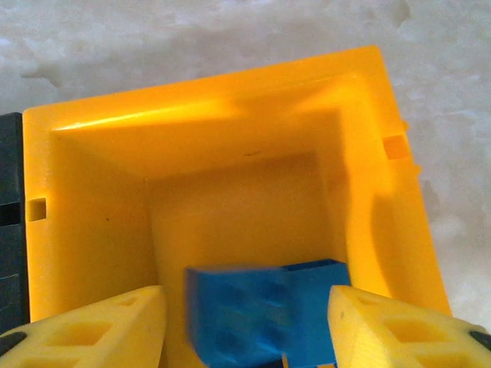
Locate the yellow-orange plastic bin and estimate the distance from the camera (cm).
Answer:
<200, 95>, 9.7 cm
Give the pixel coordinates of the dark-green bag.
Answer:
There isn't a dark-green bag in this view.
